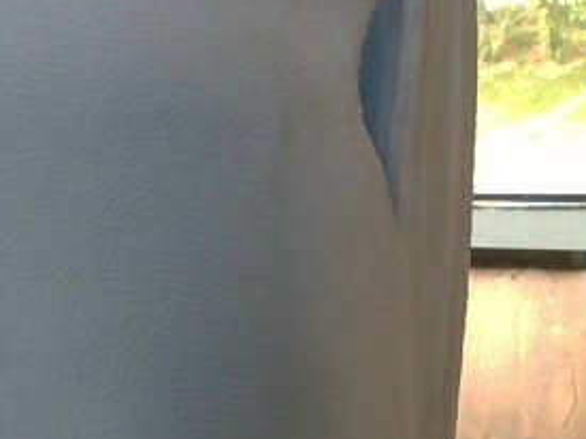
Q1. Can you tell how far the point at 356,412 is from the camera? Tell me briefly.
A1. 0.072 metres from the camera.

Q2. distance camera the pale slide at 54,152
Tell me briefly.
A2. The depth is 0.066 metres.

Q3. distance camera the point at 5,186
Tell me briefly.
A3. The camera is 0.066 metres from the point at 5,186.

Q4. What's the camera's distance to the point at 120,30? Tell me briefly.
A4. The point at 120,30 sits about 0.068 metres away.

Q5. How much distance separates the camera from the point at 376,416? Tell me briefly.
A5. Estimated at 0.074 metres.

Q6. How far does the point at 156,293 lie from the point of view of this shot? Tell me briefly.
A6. 0.065 metres.

